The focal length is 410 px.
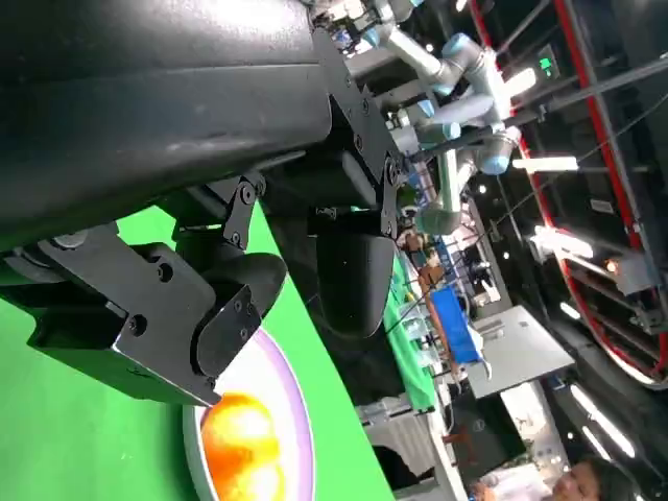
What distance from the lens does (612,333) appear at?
527.7cm

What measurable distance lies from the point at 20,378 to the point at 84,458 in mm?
54

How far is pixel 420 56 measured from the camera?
1.73 m

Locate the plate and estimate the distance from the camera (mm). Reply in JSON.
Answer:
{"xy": [283, 396], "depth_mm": 449}

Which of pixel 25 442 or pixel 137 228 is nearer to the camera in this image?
pixel 25 442

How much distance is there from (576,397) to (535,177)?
2843mm

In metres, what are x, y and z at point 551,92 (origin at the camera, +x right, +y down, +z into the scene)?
(2.261, -1.711, 4.343)

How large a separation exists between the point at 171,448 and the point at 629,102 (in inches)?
179.06

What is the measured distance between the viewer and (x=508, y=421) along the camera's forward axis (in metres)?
1.44

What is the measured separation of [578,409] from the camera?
506.8 centimetres

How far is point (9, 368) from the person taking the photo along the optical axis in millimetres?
196

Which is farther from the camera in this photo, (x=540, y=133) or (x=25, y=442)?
(x=540, y=133)

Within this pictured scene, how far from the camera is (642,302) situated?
4.44 metres

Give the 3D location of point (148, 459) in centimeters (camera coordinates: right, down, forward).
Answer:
(-11.8, 12.9, 25.2)

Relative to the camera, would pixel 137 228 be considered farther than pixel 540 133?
No

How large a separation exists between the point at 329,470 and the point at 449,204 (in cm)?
136.6

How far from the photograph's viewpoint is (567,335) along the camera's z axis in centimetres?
572.5

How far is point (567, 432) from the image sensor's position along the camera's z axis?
16.971 feet
